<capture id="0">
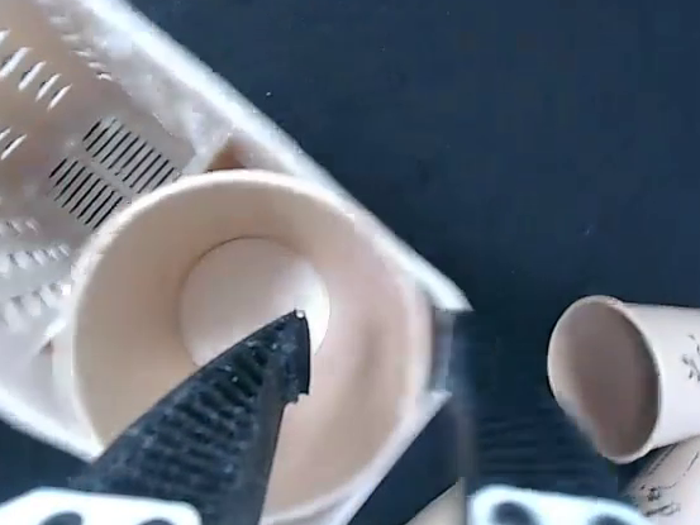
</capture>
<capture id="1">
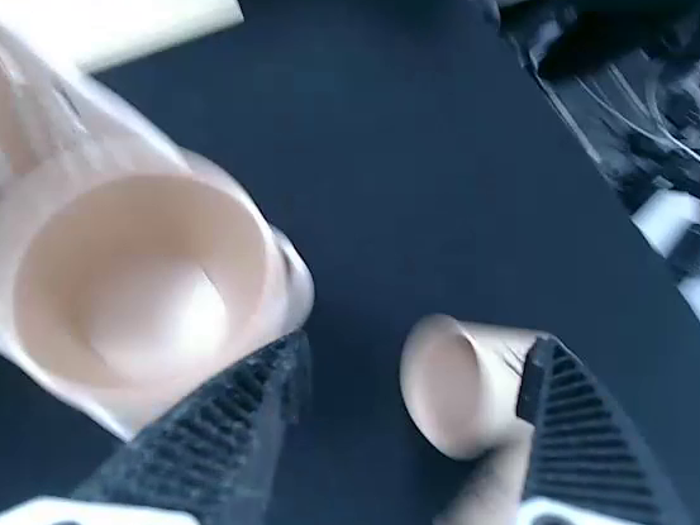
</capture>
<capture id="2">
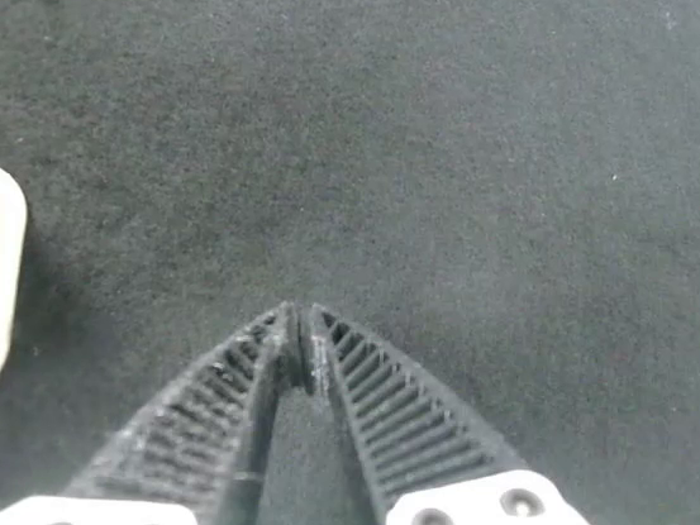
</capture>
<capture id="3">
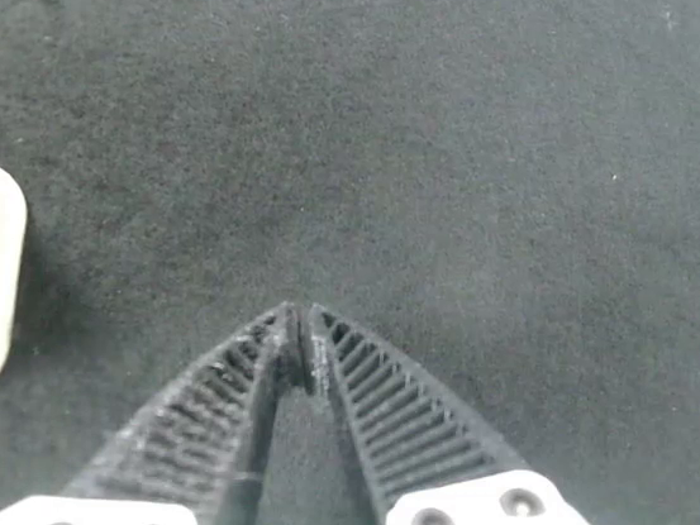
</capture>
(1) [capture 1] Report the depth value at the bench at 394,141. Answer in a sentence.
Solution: The distance from the camera to the bench at 394,141 is 395 millimeters.
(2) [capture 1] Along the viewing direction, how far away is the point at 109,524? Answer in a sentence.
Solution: Along the camera's viewing axis, the point at 109,524 is 75 millimeters out.
